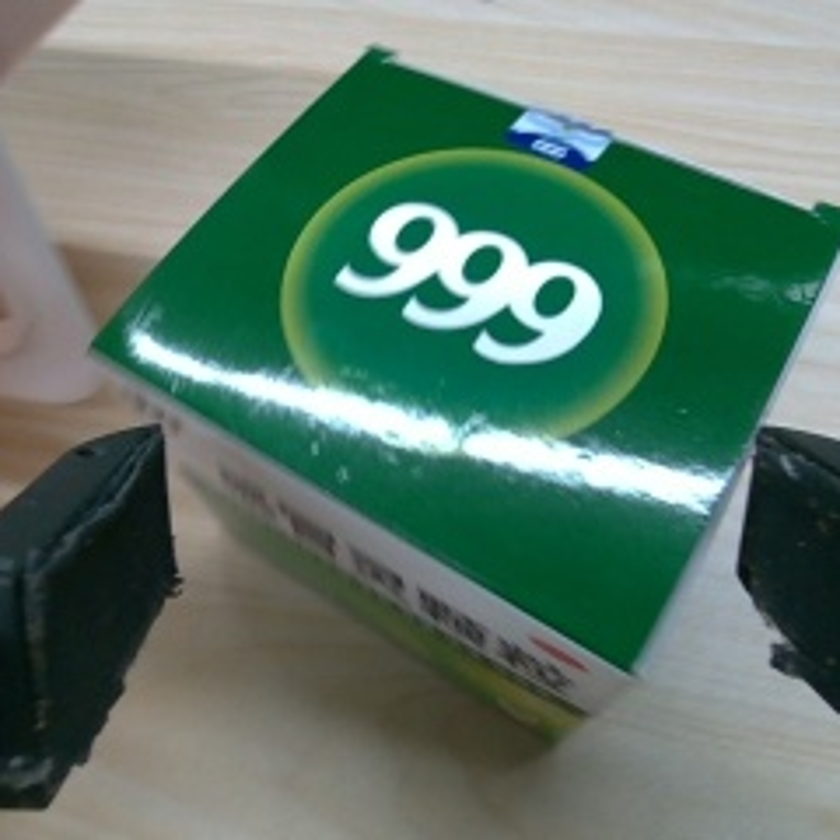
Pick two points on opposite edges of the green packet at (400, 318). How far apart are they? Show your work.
Physical size ~ 6.9 cm
Endpoints: (203, 216), (726, 487)
Size in pixels = sqrt((726 - 203)**2 + (487 - 216)**2) = 589 px
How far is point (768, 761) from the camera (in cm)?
14.5
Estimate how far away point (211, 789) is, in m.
0.150
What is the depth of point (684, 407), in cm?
9.6
